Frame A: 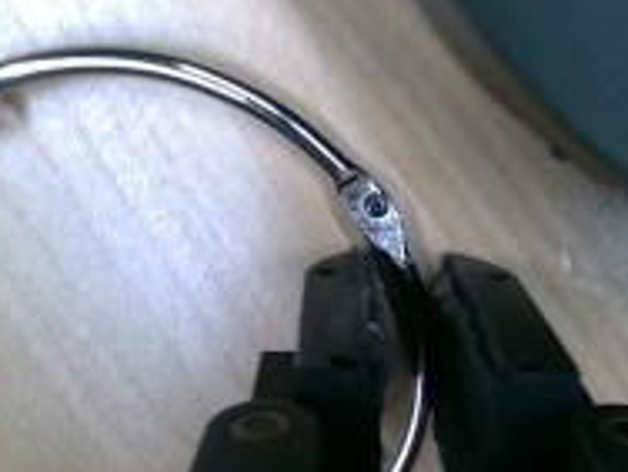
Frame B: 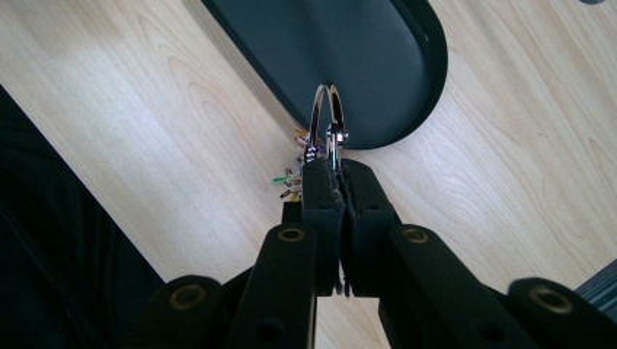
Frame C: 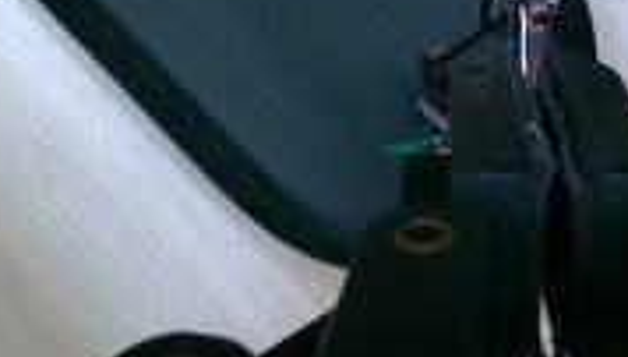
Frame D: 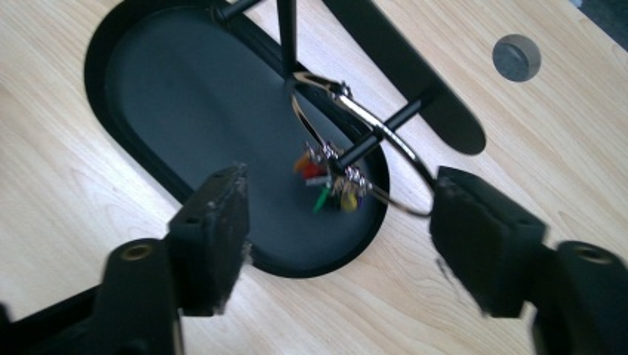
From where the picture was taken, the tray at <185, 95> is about 30.2 centimetres away.
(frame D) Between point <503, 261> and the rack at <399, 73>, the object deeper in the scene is the rack at <399, 73>.
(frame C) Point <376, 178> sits 31.7 centimetres from the camera.
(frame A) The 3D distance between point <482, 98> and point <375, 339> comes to 4.2 centimetres.
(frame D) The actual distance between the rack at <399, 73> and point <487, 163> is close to 23.9 centimetres.
